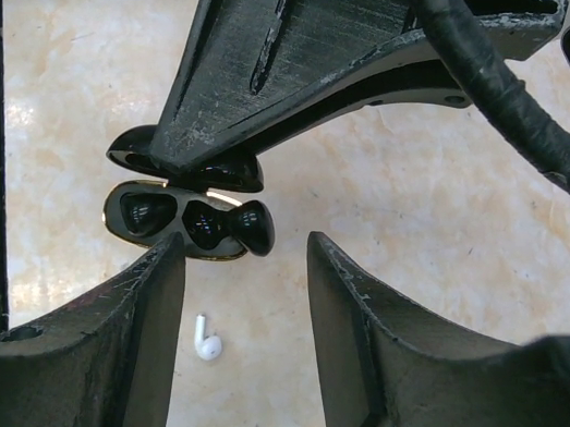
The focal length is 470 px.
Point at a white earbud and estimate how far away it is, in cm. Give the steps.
Pixel: (208, 345)
Edge pixels: (196, 321), (214, 357)
Size in the image = sqrt((214 - 196)^2 + (357 - 321)^2) = 40 px
Real size ≈ 2.8 cm
Distance = focal length * real size / size in the image = 470 * 2.8 / 40 = 32.9 cm
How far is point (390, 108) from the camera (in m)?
0.422
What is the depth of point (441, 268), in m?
0.389
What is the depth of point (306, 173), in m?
0.387
